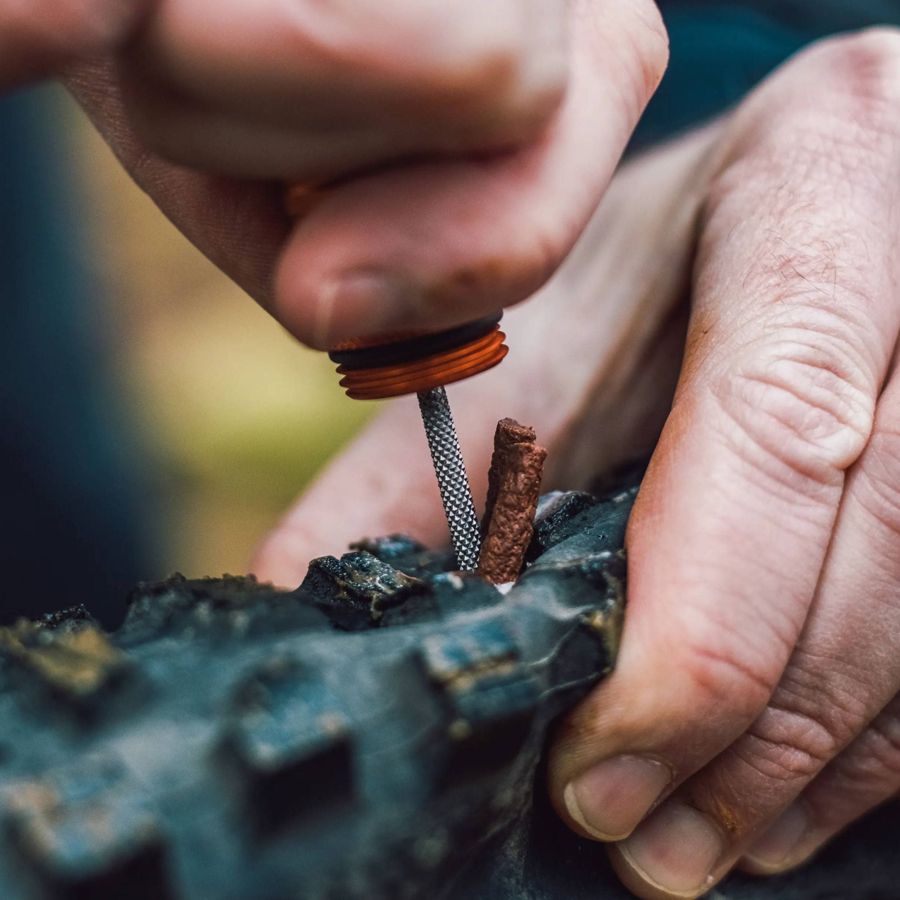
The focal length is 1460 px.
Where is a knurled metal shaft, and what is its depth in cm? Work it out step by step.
Pixel: (451, 476)
Opposite edges: (431, 389), (472, 569)
Apparent size = √((472 − 431)² + (569 − 389)²) = 185 px
True size ≈ 2.3 cm
Distance = focal length × true size ÷ apparent size = 1460 × 2.3 ÷ 185 = 18.2 cm
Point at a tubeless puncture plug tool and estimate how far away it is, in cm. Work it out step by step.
Pixel: (423, 381)
Opposite edges: (326, 187), (477, 565)
Apparent size = √((477 − 326)² + (565 − 187)²) = 407 px
True size ≈ 4.5 cm
Distance = focal length × true size ÷ apparent size = 1460 × 4.5 ÷ 407 = 16.1 cm
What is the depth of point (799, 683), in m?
0.182
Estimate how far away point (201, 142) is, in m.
0.139
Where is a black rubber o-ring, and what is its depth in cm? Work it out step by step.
Pixel: (413, 346)
Opposite edges: (332, 361), (501, 317)
Apparent size = √((501 − 332)² + (361 − 317)²) = 175 px
True size ≈ 1.9 cm
Distance = focal length × true size ÷ apparent size = 1460 × 1.9 ÷ 175 = 15.9 cm
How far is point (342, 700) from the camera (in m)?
0.138
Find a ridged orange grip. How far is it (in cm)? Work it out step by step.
Pixel: (403, 370)
Opposite edges: (284, 206), (452, 382)
Apparent size = √((452 − 284)² + (382 − 206)²) = 243 px
True size ≈ 2.7 cm
Distance = focal length × true size ÷ apparent size = 1460 × 2.7 ÷ 243 = 16.2 cm
